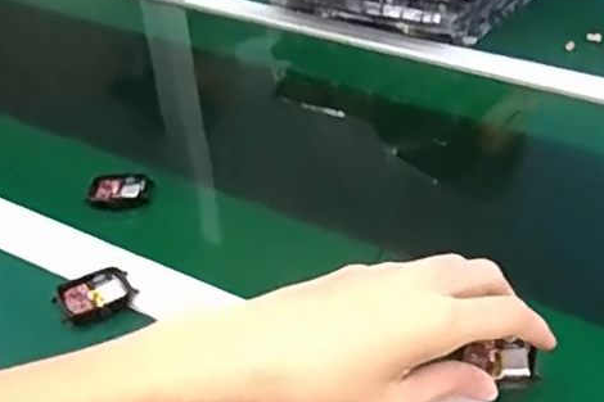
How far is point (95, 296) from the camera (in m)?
0.47
